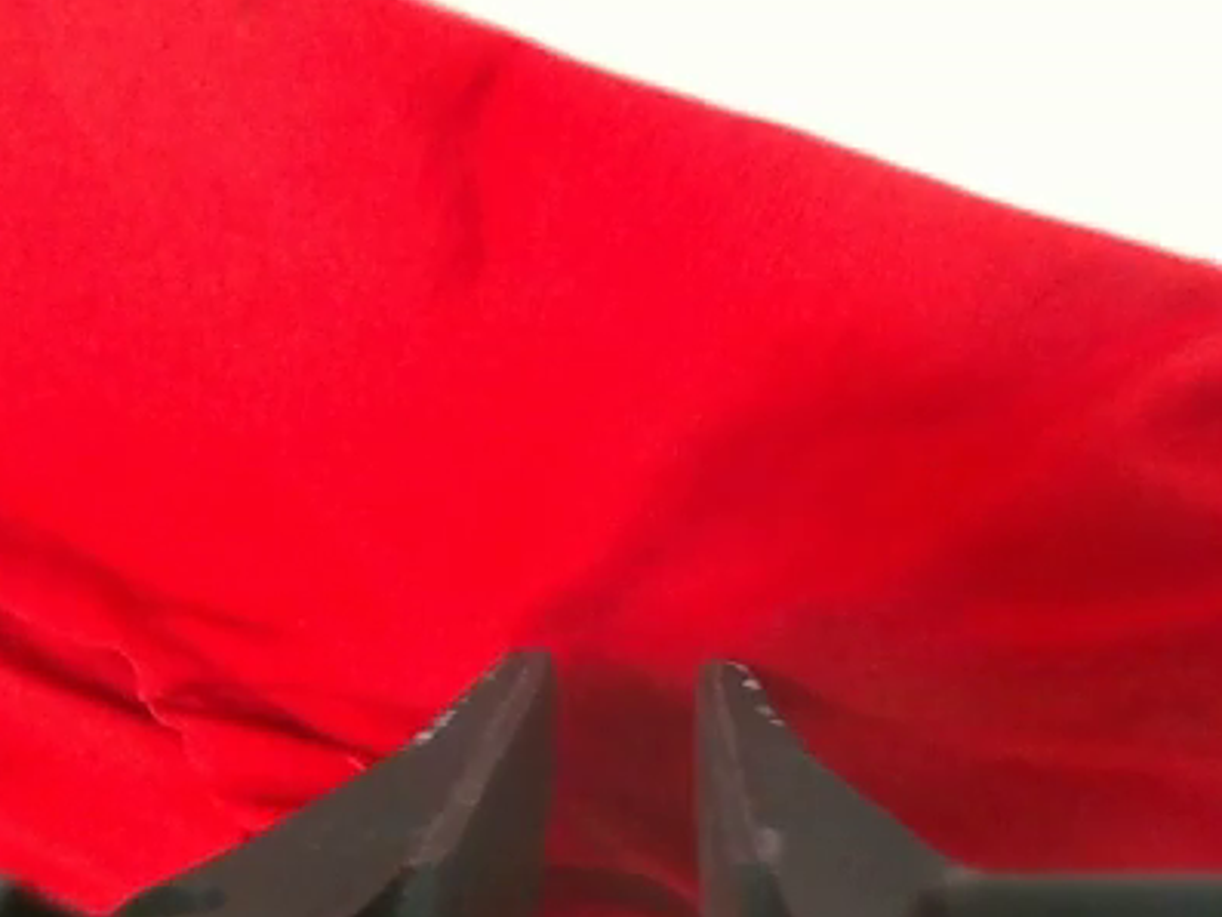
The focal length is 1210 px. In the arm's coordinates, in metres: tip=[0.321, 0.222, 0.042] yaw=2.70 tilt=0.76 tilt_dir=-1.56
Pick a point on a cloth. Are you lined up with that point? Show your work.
Cloth: at (213, 343)
Where the gripper would land if lowered straight down: (687, 645)
Gap right in the image ~ -0.076 m
Gap up in the image ~ 0.041 m
Image right, in the arm's axes = (cos(yaw), sin(yaw)) = (cos(2.70), sin(2.70)) = (-0.904, 0.427)
Image up, in the arm's axes = (-sin(yaw), cos(yaw)) = (-0.427, -0.904)
Move = gap right * image right + gap up * image up = -0.076 * (-0.904, 0.427) + 0.041 * (-0.427, -0.904) = (0.051, -0.070) m
Target = tip + move = (0.321, 0.222) + (0.051, -0.070) = (0.372, 0.152) m
Length of the move = sqrt(0.051**2 + (-0.070)**2) = 0.087 m
Lined up (within 0.02 m)? 0.087 >= 0.02, so no
